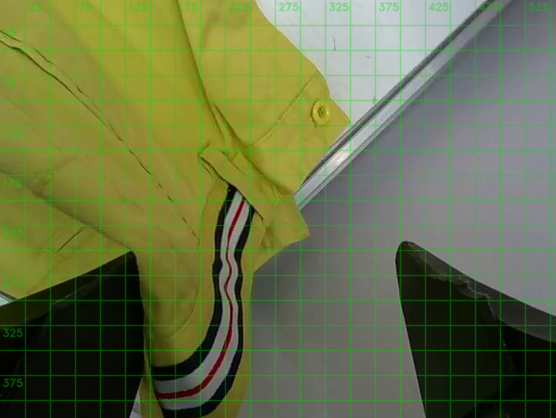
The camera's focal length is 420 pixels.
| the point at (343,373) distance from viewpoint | 23.0 centimeters. |
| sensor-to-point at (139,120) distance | 21.8 centimeters. |
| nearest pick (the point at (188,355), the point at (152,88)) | The point at (188,355). |
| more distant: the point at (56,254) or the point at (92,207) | The point at (56,254). |
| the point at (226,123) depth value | 25.4 centimeters. |
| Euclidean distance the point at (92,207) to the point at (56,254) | 12.1 centimeters. |
